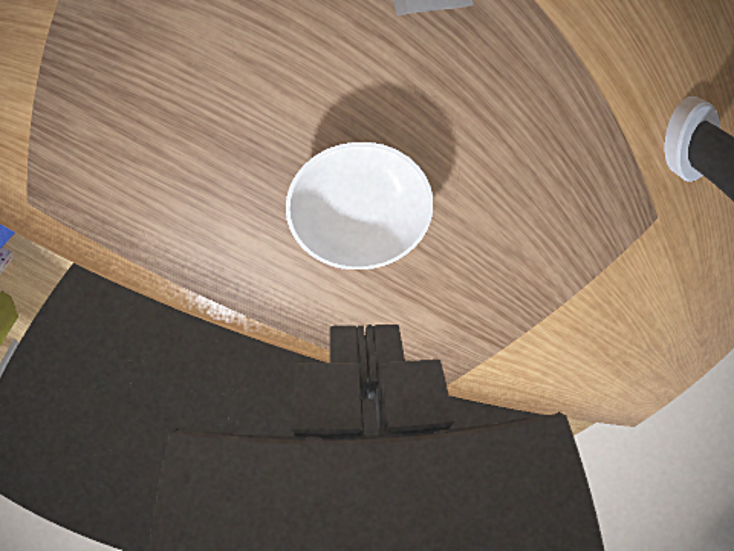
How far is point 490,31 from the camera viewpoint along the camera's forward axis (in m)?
0.165

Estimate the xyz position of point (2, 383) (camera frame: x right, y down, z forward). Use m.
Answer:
(-0.615, 0.187, 0.281)

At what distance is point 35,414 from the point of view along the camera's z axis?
303 millimetres

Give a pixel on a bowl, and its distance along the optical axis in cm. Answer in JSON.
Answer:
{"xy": [360, 205], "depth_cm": 24.7}

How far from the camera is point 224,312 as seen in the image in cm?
32.3

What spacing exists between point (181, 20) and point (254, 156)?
0.115 m

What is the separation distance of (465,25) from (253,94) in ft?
0.487

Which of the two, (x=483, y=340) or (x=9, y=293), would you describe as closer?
(x=483, y=340)

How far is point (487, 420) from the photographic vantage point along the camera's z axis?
3.165 feet

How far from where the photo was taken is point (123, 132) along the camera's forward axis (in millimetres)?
185

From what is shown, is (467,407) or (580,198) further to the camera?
(467,407)

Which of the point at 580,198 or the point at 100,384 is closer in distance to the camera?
the point at 580,198

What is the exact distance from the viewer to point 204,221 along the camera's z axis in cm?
24.7

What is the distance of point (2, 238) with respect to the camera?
0.799m

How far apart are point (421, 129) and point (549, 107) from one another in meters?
0.105

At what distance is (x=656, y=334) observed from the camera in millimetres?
448

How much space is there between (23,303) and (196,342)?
201.5cm

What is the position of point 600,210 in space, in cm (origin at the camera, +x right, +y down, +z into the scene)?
(23.2, -6.3, 26.4)
